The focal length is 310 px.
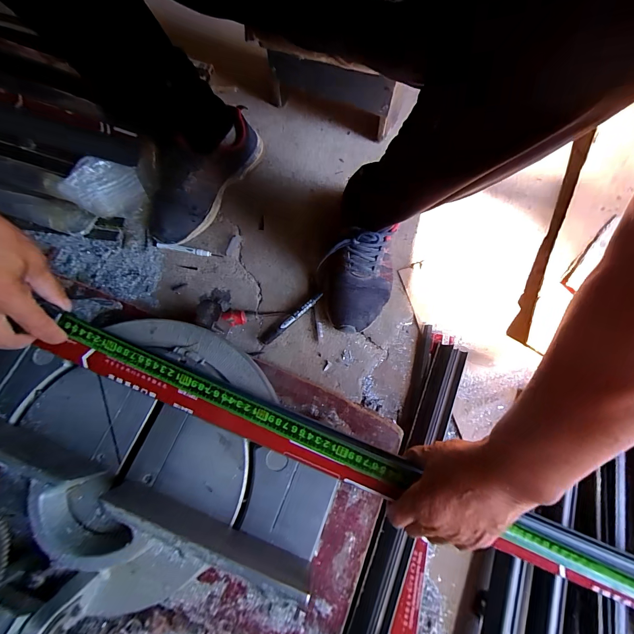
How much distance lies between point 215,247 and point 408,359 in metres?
0.402

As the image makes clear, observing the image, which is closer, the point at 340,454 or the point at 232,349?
the point at 340,454

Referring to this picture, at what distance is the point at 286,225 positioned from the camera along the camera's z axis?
1.988 feet

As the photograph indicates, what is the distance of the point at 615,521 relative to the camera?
0.433 metres

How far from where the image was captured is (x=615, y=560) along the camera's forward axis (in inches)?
13.22

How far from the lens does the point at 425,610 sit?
16.39 inches

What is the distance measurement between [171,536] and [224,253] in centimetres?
43.2

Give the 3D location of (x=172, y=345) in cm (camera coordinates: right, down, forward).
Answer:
(-19.7, 3.9, 42.2)

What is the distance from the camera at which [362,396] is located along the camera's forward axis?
498mm

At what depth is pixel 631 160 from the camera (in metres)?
0.647

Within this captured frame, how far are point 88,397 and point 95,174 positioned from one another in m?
0.381

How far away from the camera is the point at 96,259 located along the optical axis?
0.562m

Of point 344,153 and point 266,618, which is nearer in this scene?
point 266,618

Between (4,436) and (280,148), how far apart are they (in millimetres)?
643

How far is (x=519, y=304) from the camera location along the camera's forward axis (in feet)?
1.833

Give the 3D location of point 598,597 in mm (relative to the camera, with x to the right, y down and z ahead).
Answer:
(367, 366, 403)

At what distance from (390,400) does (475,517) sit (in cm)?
22.1

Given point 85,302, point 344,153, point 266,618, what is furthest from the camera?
point 344,153

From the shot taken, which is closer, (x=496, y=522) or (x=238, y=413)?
(x=496, y=522)

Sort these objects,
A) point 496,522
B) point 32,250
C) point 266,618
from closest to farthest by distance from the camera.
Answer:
1. point 496,522
2. point 32,250
3. point 266,618

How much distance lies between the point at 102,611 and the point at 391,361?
46.7cm

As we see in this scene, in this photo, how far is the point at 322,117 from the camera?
26.39 inches

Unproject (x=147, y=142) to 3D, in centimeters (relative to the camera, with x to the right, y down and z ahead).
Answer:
(-30.2, -31.1, 55.1)
